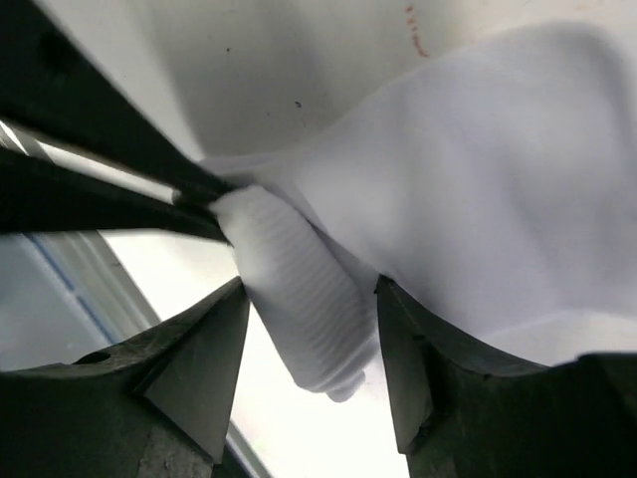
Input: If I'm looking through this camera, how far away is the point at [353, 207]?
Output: about 13.2 cm
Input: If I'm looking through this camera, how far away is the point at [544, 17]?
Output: about 9.0 cm
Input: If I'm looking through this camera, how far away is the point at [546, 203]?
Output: about 11.0 cm
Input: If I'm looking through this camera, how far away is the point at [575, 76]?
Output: about 9.3 cm
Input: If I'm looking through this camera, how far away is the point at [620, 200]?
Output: about 10.1 cm
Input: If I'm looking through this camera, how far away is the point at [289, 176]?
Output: about 13.2 cm
